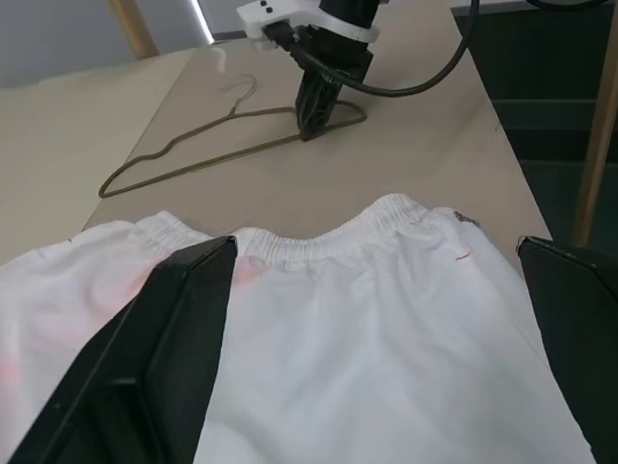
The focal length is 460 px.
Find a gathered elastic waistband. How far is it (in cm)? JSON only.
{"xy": [394, 212], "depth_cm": 29.8}
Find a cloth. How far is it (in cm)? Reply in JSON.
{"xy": [383, 358], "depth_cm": 23.7}
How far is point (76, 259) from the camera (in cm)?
34.3
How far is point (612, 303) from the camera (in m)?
0.07
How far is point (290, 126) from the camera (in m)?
0.45
